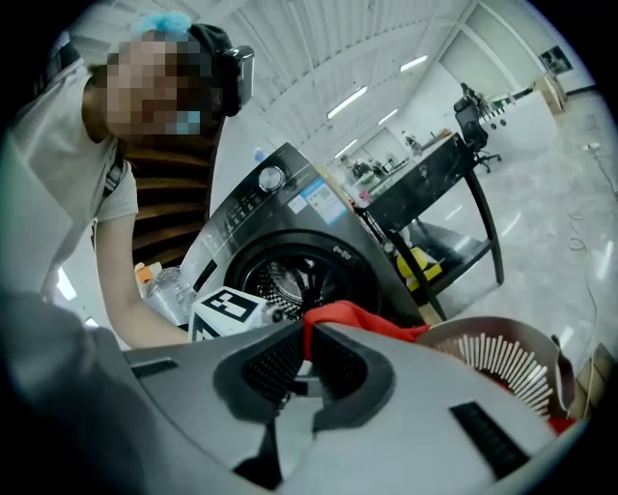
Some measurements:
Find a dark washing machine and give the pixel. (Use "unknown" if it's out of view.)
Answer: (280, 232)
What distance is there between the spot at pixel (211, 333) and the spot at pixel (347, 237) (cm)? Round it. Answer in a sentence.
Answer: I'd say 33 cm.
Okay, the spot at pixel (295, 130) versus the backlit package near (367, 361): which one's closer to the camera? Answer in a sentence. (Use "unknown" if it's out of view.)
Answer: unknown
